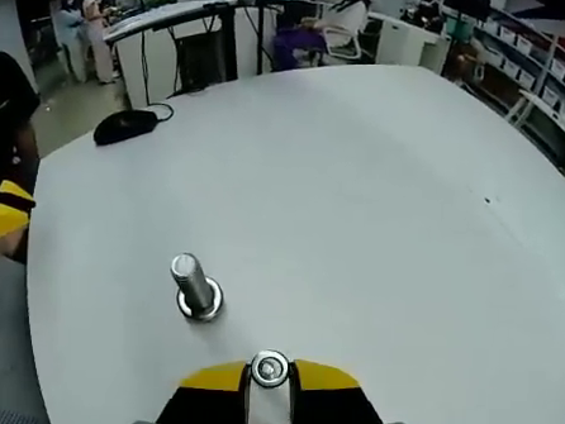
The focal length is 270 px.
Input: Find the distance between pixel (421, 44) and the camera. Report lengths in m. A rough figure will do.
Output: Pixel (421, 44) sits about 2.7 metres away.
Input: closer to camera: pixel (128, 47) or pixel (407, 162)?
Output: Pixel (407, 162) is in front.
Input: Length of the straight line joining pixel (128, 47) and pixel (421, 44)? Report lengths in m. A rough figure will do.
Output: About 3.3 metres apart.
Input: distance from camera to pixel (425, 55)? Report lengths in m. A rough figure will do.
Output: About 2.8 metres from the camera.
Input: Pixel (432, 51) — depth? Report lengths in m. A rough figure will do.
Output: Somewhere near 2.8 metres.
Input: the depth at pixel (136, 143)? Report lengths in m. A rough figure will do.
Output: It's about 0.4 metres away.
Input: Measure how far pixel (425, 55) and pixel (407, 162) are from each other. Report lengths in m. A rough figure will do.
Output: Roughly 3.8 metres.
Input: In three-dimensional space, how far apart are pixel (432, 51) and pixel (361, 241)? Report lengths in m. A rough figure will do.
Output: Approximately 4.0 metres.
